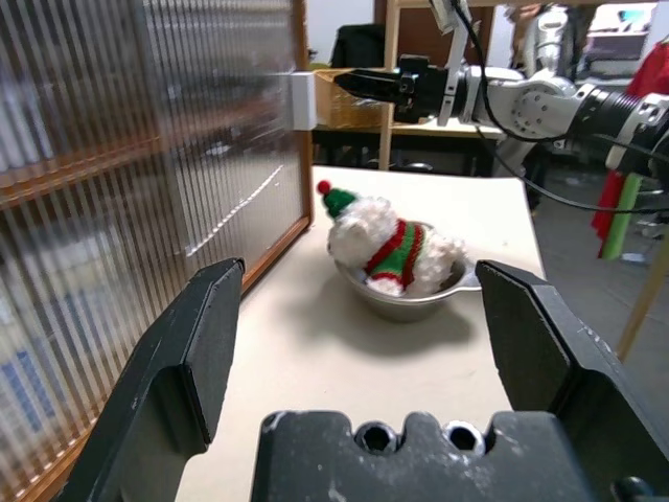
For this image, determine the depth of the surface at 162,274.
0.296m
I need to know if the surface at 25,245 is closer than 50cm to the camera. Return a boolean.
true
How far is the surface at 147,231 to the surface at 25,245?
0.080m
